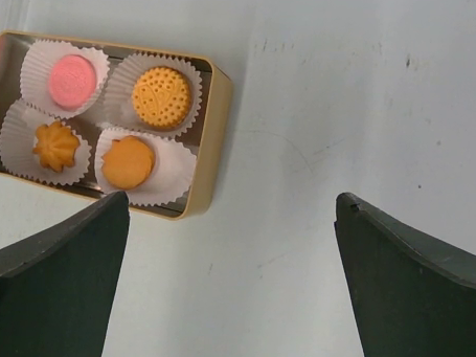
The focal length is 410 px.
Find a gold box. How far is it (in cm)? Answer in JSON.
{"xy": [204, 138], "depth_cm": 28.1}
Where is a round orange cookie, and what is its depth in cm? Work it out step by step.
Location: (160, 94)
Edges: (161, 66), (161, 128)
Span in pixels = 128 − 66 = 62 px
Real span ≈ 4.8 cm
Depth = focal length × real span ÷ span in pixels = 410 × 4.8 ÷ 62 = 31.7 cm
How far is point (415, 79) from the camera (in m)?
0.29
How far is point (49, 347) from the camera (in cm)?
8.7
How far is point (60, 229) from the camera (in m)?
0.10
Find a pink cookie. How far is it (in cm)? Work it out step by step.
Location: (72, 83)
Edges: (53, 99), (90, 63)
Span in pixels = √((90 − 53)² + (99 − 63)²) = 52 px
Real span ≈ 4.5 cm
Depth = focal length × real span ÷ span in pixels = 410 × 4.5 ÷ 52 = 35.5 cm
